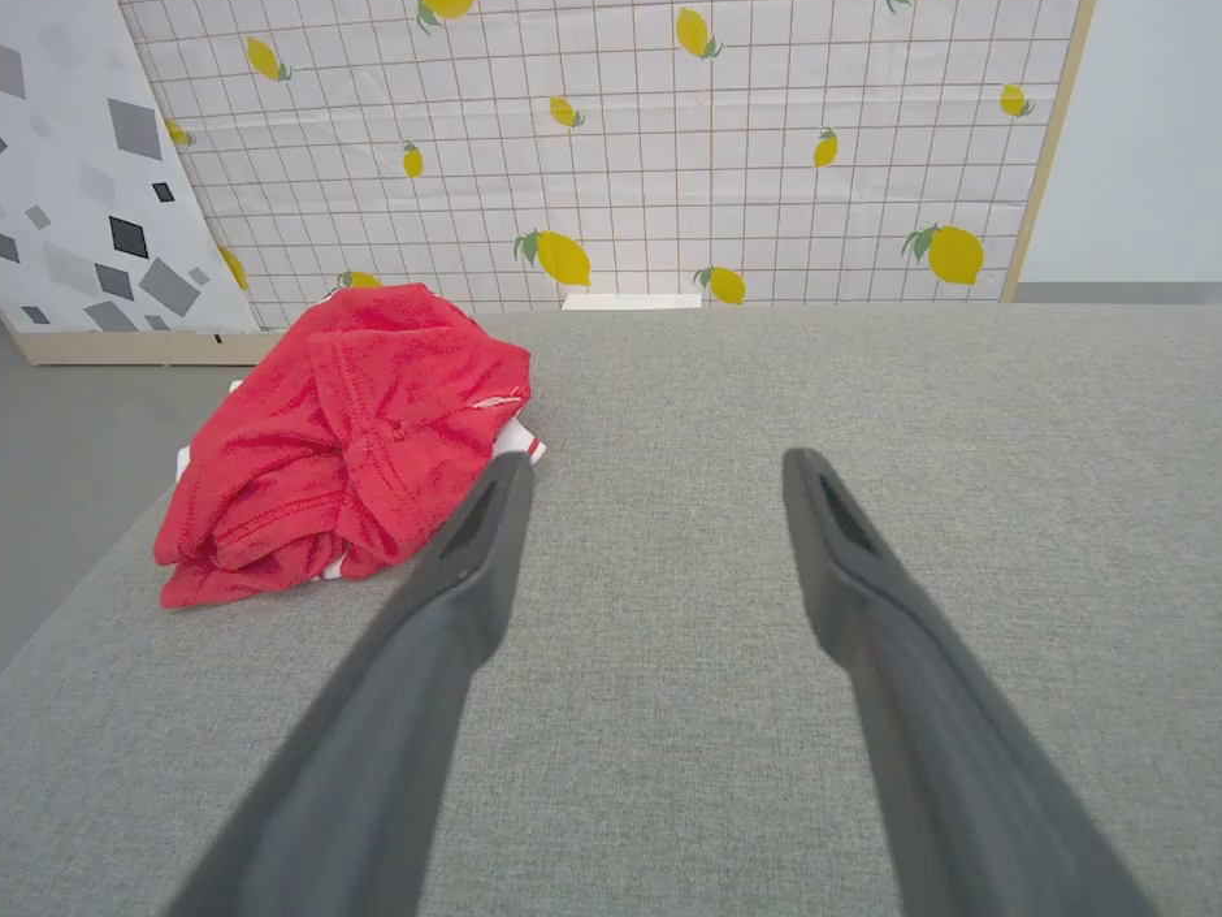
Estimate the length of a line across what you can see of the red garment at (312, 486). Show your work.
True size ~ 17.4 cm
Endpoints: (214, 601), (462, 312)
Size in pixels = sqrt((462 - 214)**2 + (601 - 312)**2) = 381 px
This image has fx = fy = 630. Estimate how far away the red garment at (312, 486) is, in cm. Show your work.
Depth = focal length * true size / size in pixels = 630 * 17.4 / 381 = 28.8 cm
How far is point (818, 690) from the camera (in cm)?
22.7
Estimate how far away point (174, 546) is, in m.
0.273
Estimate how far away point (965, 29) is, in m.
0.758
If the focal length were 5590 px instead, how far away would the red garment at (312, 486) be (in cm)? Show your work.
Depth = focal length * true size / size in pixels = 5590 * 17.4 / 381 = 255.3 cm
